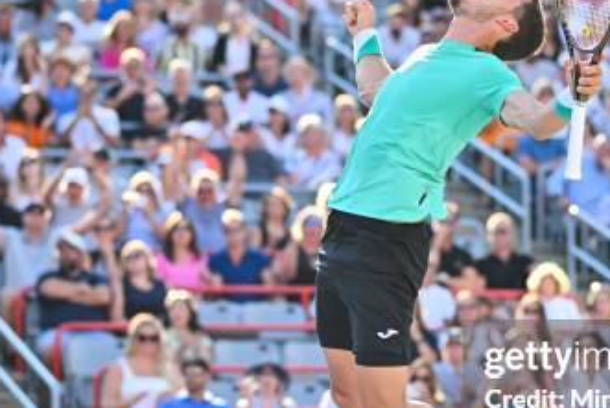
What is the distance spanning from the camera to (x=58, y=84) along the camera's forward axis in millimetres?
19724

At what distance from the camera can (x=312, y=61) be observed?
73.9 feet

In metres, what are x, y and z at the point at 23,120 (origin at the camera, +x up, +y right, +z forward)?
(0.63, -2.16, 19.36)

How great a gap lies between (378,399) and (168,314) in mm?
7074

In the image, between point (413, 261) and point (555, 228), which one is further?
point (555, 228)

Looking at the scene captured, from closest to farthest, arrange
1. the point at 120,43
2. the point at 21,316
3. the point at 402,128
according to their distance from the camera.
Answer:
the point at 402,128, the point at 21,316, the point at 120,43

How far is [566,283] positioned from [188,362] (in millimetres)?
2817

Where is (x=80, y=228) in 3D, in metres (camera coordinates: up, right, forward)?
(-0.17, -1.60, 17.96)

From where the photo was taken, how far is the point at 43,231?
17795mm

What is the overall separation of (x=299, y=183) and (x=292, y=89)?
56.8 inches

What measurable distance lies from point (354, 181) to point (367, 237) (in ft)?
0.77

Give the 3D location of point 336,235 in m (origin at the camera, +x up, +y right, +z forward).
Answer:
(-0.13, 0.13, 10.28)

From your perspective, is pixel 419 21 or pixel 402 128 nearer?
pixel 402 128

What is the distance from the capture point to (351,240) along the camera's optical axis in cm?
1022

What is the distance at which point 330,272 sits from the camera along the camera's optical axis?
404 inches

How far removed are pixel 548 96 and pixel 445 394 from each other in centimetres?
450

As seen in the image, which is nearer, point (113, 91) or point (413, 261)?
point (413, 261)

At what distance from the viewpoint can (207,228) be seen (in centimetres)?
1868

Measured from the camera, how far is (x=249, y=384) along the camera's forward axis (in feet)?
54.5

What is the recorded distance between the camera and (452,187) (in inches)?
856

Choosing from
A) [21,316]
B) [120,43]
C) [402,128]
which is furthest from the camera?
[120,43]

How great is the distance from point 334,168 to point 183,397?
4258 mm

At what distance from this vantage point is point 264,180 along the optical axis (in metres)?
20.0
